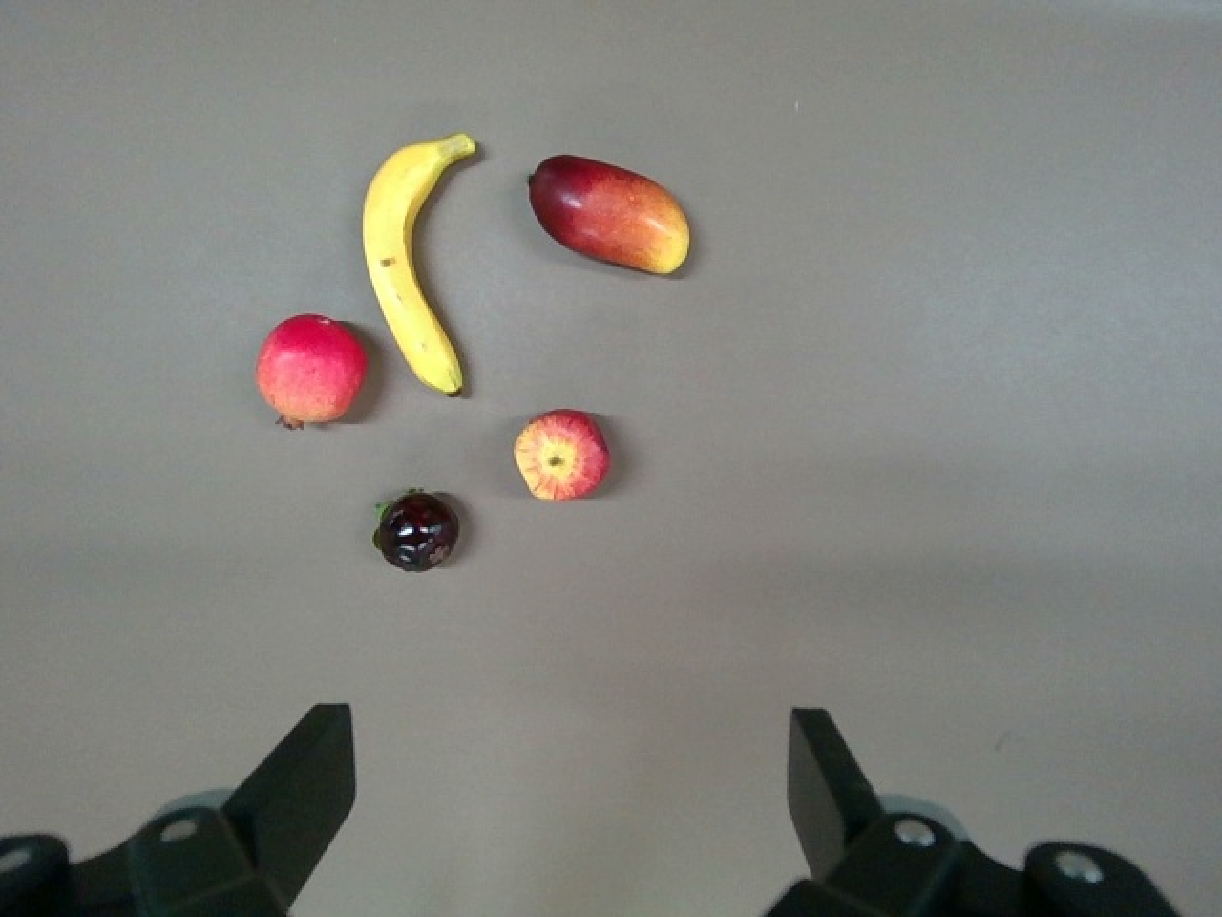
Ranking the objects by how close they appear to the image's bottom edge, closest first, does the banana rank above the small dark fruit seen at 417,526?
no
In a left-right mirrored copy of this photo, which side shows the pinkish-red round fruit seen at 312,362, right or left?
right
